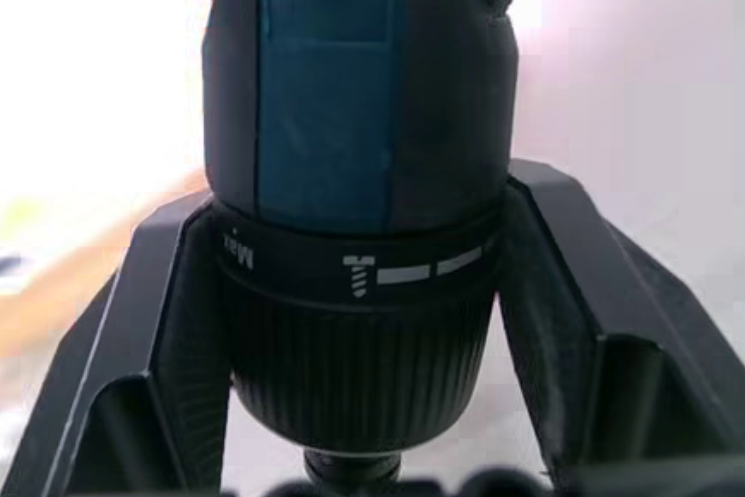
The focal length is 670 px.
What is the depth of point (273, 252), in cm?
7.5
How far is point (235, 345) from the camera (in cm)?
8.7
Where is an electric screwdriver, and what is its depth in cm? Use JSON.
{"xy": [360, 53], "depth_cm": 6.6}
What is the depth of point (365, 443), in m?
0.084
